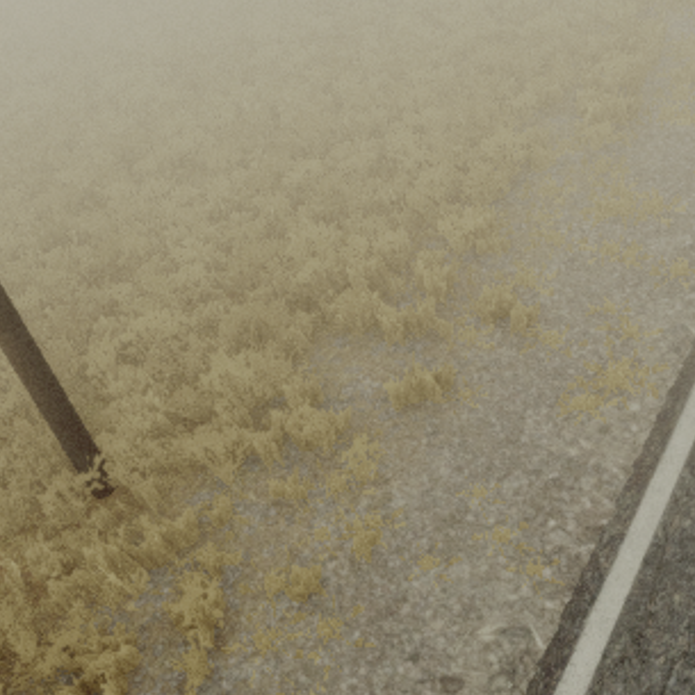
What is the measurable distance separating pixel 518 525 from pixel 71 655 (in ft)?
12.7

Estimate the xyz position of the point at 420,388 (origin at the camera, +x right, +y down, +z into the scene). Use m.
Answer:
(0.68, 0.42, 7.26)

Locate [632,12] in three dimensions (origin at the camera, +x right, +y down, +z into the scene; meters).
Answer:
(4.80, -5.72, 13.57)

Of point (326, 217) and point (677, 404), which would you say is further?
point (326, 217)

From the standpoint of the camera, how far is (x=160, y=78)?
1594cm

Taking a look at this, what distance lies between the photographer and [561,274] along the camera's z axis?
8552 mm

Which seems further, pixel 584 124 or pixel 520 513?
pixel 584 124

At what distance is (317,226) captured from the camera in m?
9.94

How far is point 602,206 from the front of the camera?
9363mm

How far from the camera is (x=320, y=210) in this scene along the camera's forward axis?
34.0ft

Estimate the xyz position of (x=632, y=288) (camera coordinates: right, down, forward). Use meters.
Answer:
(2.97, -0.60, 8.19)

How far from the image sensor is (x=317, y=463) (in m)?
6.84

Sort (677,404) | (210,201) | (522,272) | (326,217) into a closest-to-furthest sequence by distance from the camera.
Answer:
(677,404) < (522,272) < (326,217) < (210,201)

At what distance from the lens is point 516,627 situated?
5393 millimetres

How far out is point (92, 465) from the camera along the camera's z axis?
696 cm

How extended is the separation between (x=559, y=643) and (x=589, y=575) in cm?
63

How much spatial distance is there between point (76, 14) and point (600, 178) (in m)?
18.0

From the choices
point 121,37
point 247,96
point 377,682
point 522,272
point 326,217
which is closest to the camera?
point 377,682

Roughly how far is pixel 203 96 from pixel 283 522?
409 inches

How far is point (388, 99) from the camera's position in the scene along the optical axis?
13.0 m

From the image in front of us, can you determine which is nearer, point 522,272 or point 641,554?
point 641,554

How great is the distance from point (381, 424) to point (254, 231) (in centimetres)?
387

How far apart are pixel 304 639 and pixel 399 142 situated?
7.64 m
